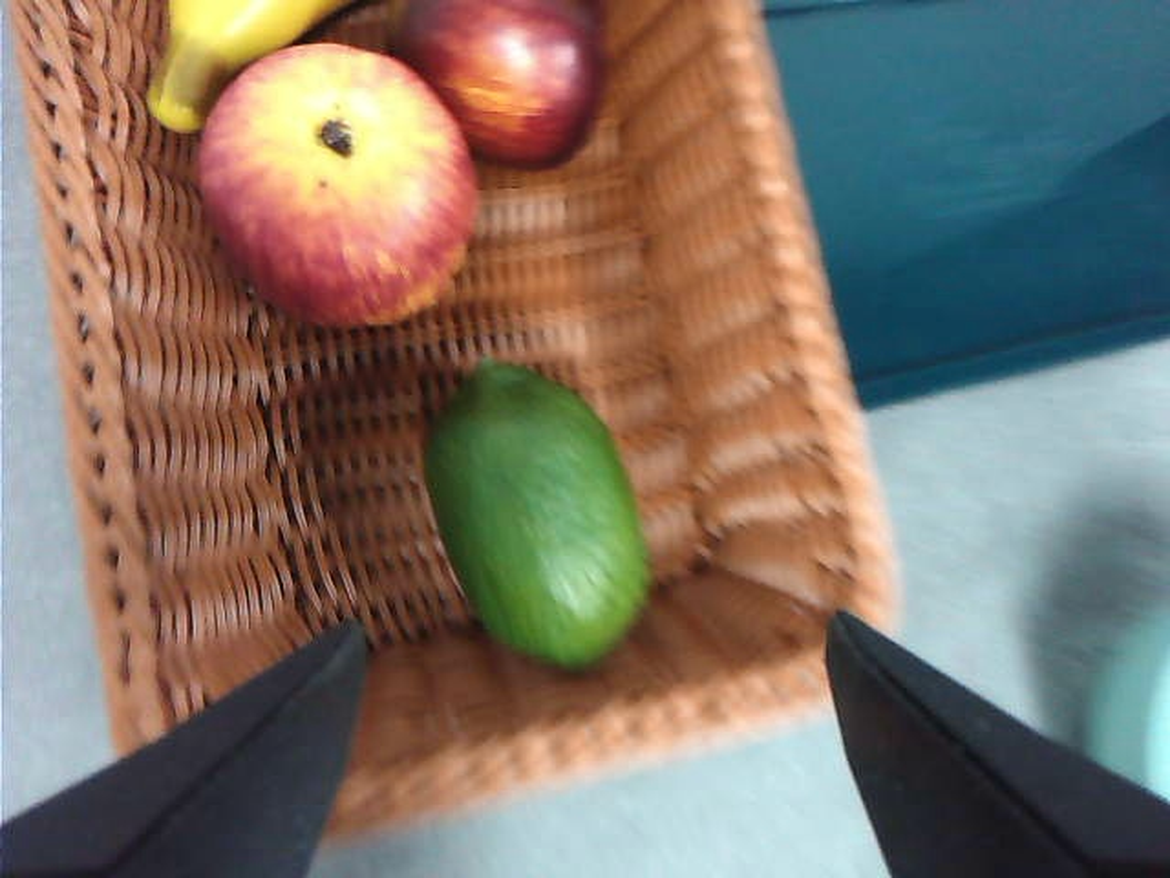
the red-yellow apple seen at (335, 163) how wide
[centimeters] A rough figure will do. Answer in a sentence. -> A gripper closing on the red-yellow apple seen at (335, 163) needs an opening of about 6 centimeters.
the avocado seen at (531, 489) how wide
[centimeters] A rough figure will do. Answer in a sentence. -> A gripper closing on the avocado seen at (531, 489) needs an opening of about 5 centimeters.
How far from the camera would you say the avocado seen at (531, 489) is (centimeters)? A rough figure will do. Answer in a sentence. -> The camera sees the avocado seen at (531, 489) at a depth of 21 centimeters.
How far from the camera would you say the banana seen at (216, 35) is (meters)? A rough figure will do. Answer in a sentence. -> The camera sees the banana seen at (216, 35) at a depth of 0.23 meters.
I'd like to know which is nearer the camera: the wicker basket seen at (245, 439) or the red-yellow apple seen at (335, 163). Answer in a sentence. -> In this photo, of the wicker basket seen at (245, 439) and the red-yellow apple seen at (335, 163), the one closer to the camera is the red-yellow apple.
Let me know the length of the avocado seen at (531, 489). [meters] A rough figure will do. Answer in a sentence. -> From one end to the other, the avocado seen at (531, 489) is roughly 0.09 meters.
